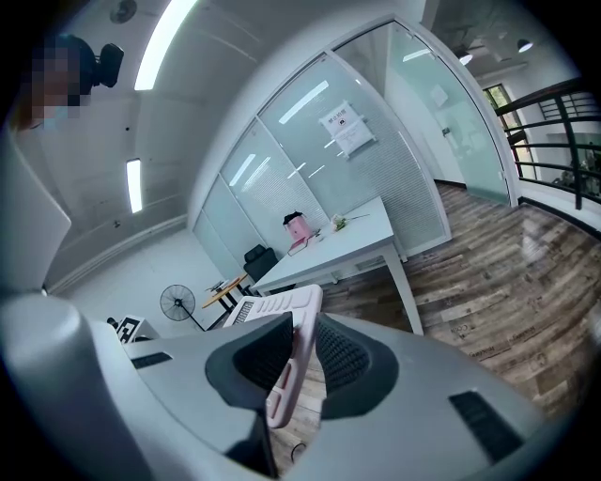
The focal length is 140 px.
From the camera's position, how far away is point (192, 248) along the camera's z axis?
3.37 metres

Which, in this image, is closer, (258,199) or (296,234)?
(296,234)

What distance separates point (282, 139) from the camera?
147.4 cm

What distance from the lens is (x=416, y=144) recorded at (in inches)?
37.65

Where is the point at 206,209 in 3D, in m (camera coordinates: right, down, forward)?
(-2.128, -0.739, 2.715)

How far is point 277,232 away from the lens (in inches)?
82.52

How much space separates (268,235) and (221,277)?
8.234ft

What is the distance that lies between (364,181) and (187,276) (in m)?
4.33

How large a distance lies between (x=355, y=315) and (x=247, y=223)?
207.2 centimetres

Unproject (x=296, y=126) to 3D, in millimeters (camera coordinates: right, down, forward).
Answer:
(-77, -1318, 1340)

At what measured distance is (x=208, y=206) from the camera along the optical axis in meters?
2.62

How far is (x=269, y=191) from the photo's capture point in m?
1.85

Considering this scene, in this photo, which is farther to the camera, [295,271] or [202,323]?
[202,323]

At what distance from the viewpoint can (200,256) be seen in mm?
3446

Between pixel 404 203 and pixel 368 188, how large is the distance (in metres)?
0.40

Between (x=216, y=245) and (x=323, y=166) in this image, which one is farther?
(x=216, y=245)

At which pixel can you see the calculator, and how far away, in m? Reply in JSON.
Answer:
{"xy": [302, 355], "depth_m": 0.095}

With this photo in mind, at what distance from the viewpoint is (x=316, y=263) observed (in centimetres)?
70.9
